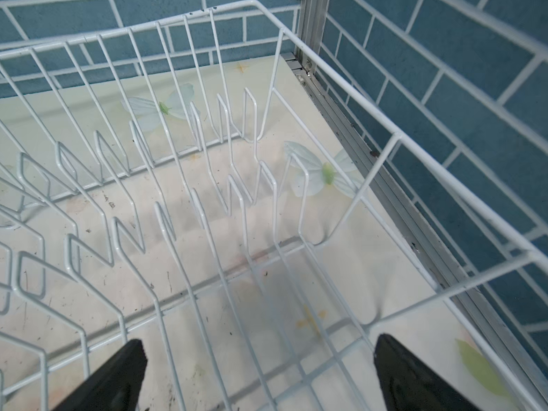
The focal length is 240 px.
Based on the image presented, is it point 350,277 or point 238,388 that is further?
point 350,277

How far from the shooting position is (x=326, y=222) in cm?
24.9

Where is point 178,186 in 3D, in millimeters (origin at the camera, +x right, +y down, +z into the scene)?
(-107, -19, 258)

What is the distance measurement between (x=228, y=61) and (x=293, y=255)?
1.216 feet

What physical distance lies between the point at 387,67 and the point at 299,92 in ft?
0.376

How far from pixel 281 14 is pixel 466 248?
42.4 centimetres

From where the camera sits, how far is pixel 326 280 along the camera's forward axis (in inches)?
8.28

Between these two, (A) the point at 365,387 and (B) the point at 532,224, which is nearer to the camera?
(A) the point at 365,387

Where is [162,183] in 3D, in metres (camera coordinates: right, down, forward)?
(-0.126, -0.023, 0.258)

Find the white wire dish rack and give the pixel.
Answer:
[397,135]

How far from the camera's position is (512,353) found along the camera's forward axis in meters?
0.218

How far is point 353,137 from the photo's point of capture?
38.8cm

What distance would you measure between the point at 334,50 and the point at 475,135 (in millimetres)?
267

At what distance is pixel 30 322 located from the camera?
0.176m

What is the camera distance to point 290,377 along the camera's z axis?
172 millimetres

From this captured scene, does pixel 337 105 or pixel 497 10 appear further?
pixel 337 105

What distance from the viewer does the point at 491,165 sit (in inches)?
9.20

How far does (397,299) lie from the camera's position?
210mm
